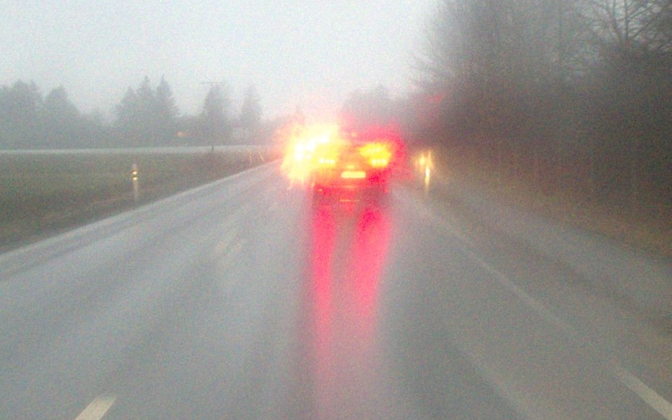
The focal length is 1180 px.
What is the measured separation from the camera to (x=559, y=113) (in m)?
43.1

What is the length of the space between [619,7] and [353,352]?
12868mm

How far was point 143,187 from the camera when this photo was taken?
34519mm

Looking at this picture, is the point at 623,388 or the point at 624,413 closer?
the point at 624,413

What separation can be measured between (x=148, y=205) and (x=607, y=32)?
12.4 meters

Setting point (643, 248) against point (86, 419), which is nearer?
point (86, 419)

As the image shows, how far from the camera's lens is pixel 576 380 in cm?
764

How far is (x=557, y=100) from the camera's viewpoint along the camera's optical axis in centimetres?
4252

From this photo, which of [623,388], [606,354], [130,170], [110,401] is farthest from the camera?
[130,170]

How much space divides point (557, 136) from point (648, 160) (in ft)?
32.7

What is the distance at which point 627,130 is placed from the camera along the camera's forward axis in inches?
1279

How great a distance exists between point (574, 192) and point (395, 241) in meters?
15.1

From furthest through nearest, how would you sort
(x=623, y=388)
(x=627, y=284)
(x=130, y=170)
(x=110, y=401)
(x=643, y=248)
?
1. (x=130, y=170)
2. (x=643, y=248)
3. (x=627, y=284)
4. (x=623, y=388)
5. (x=110, y=401)

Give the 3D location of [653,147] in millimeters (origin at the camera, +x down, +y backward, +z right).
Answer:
(-1552, -30438, 8263)

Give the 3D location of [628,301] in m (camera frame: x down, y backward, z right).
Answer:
(0.90, -12.09, 3.00)

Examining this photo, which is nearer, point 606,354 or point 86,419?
point 86,419

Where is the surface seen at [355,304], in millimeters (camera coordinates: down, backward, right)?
(1827, -24199, 397)

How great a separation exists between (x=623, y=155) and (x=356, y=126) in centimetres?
1090

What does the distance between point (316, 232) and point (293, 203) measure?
2.38 feet

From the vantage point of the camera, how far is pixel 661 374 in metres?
8.16

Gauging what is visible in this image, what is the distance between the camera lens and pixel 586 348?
9145 millimetres

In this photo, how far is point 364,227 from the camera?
24.5m

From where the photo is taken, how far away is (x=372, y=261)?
24286mm
